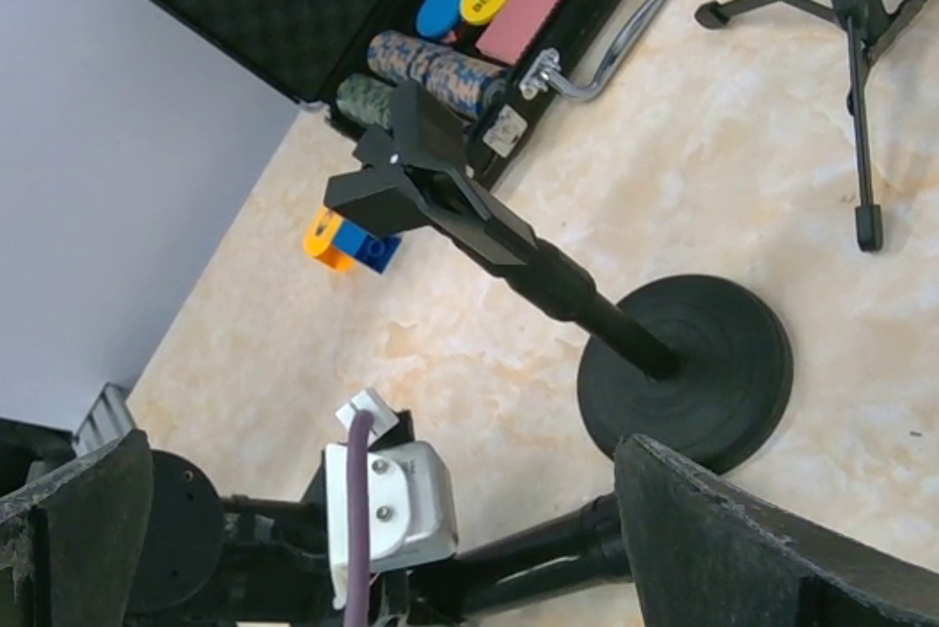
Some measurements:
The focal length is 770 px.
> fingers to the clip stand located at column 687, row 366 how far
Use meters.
0.272 m
